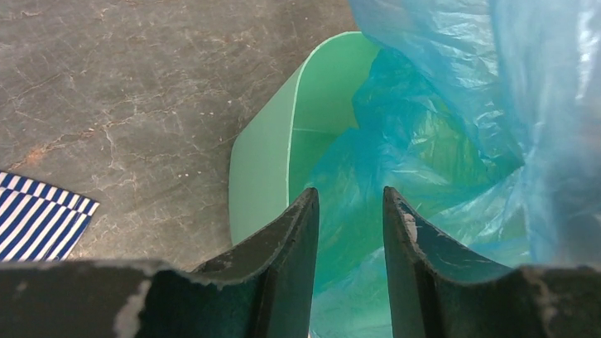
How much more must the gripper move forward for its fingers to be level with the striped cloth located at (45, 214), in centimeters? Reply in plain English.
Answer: Counting only the direction the gripper points, the striped cloth located at (45, 214) is ahead of the jaw tips by 8.8 cm.
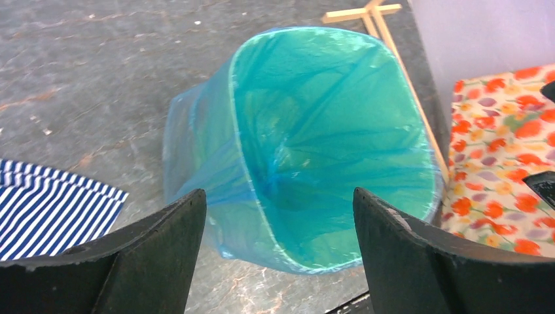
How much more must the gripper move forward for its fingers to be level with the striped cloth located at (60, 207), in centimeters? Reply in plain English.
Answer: Counting only the direction the gripper points, the striped cloth located at (60, 207) is ahead of the jaw tips by 9.7 cm.
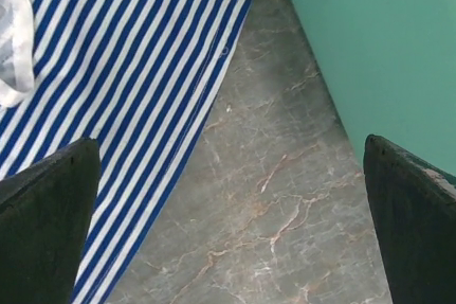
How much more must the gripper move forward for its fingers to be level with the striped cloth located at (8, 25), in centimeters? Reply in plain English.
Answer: Counting only the direction the gripper points, the striped cloth located at (8, 25) is ahead of the jaw tips by 12.0 cm.
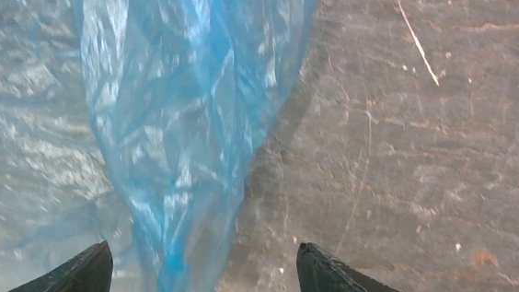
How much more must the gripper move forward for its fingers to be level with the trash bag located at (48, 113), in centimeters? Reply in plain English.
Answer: Counting only the direction the gripper points, the trash bag located at (48, 113) is ahead of the jaw tips by 14.8 cm.
